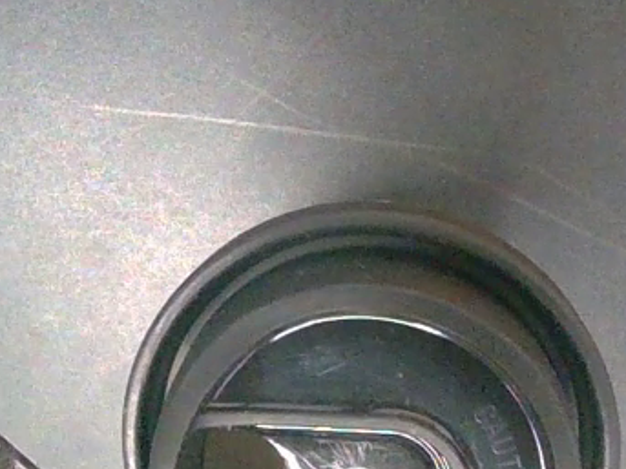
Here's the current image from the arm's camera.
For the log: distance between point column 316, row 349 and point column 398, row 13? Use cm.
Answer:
13.7 cm
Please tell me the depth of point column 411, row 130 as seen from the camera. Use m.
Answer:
0.223 m
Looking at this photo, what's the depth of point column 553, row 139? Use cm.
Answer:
21.9 cm
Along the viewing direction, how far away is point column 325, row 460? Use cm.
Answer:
11.8 cm
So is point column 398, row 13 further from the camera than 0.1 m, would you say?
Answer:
Yep
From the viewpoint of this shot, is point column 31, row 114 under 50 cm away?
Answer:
Yep
